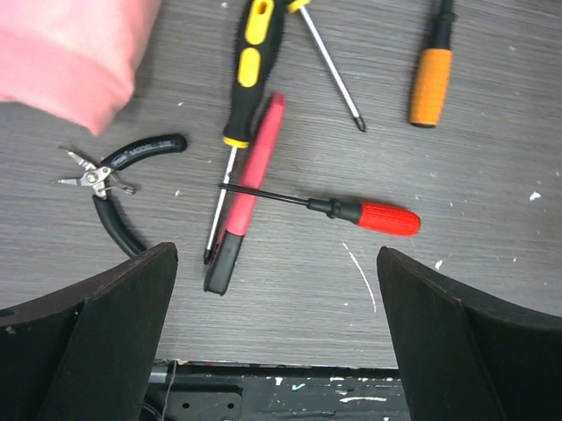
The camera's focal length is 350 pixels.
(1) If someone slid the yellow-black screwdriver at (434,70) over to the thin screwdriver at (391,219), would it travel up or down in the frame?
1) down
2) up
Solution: 1
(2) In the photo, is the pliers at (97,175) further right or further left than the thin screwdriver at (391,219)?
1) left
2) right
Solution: 1
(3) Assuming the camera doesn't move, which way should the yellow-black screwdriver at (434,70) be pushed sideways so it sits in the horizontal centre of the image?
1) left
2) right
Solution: 1
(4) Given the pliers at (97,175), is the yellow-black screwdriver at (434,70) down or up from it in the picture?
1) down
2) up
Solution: 2
